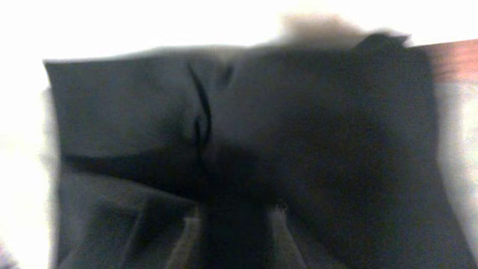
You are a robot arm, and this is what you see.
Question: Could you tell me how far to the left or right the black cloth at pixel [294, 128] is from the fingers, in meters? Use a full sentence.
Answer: The sideways correction needed to align the end effector with the black cloth is 0.047 m right.

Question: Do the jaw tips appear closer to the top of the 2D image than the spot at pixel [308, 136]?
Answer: No.

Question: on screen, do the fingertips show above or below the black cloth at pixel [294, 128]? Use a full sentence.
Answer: In the image, the fingertips are below the black cloth at pixel [294, 128].

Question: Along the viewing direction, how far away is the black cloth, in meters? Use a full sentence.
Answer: From the viewpoint of this photo, the black cloth is 0.200 m away.

